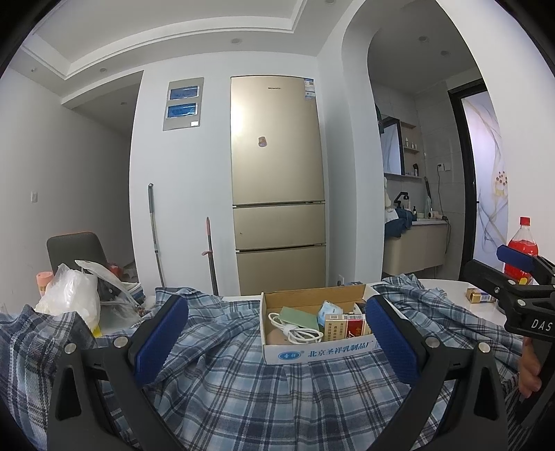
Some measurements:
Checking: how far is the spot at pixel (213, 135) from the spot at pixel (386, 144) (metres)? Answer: 1.71 m.
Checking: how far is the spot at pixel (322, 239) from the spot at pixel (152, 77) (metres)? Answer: 2.10 m.
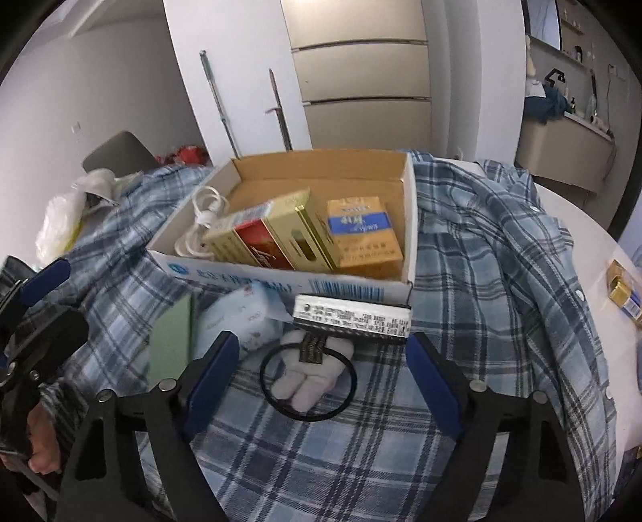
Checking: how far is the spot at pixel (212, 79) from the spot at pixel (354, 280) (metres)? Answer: 1.78 m.
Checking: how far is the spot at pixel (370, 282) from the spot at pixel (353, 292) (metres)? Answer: 0.02 m.
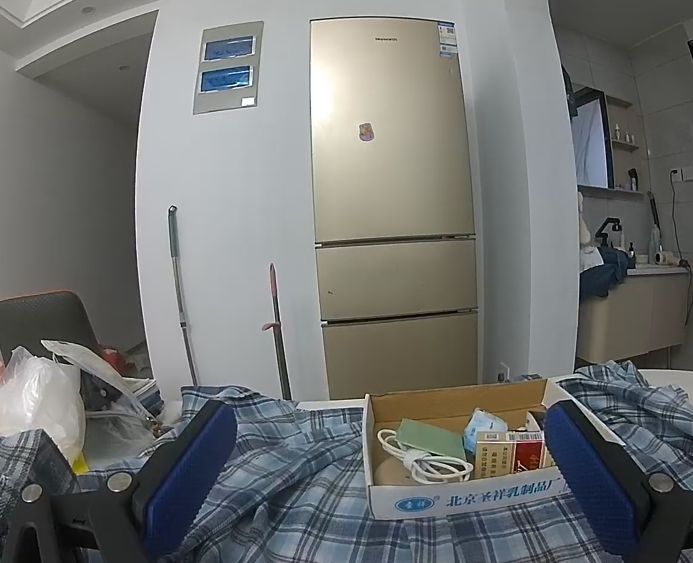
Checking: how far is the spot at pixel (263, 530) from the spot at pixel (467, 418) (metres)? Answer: 0.29 m.
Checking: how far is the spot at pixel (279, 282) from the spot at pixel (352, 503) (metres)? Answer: 1.44 m.
